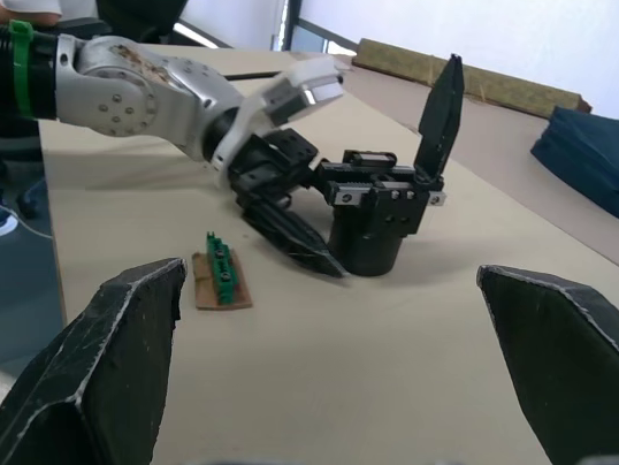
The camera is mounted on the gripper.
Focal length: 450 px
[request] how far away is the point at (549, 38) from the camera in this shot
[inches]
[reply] Its depth is about 34.3 inches.
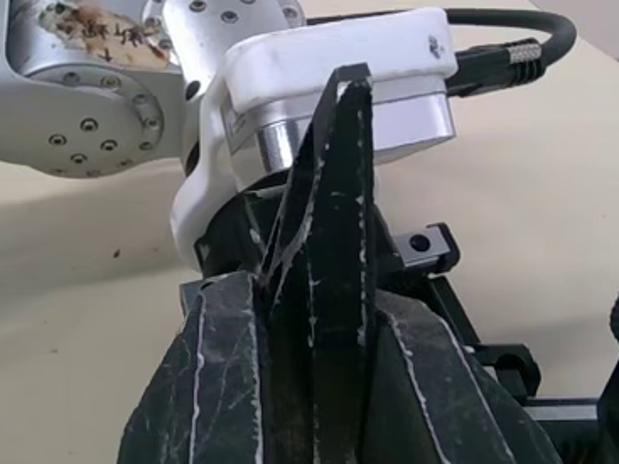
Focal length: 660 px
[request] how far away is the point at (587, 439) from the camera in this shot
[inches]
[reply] Its depth is about 5.0 inches.
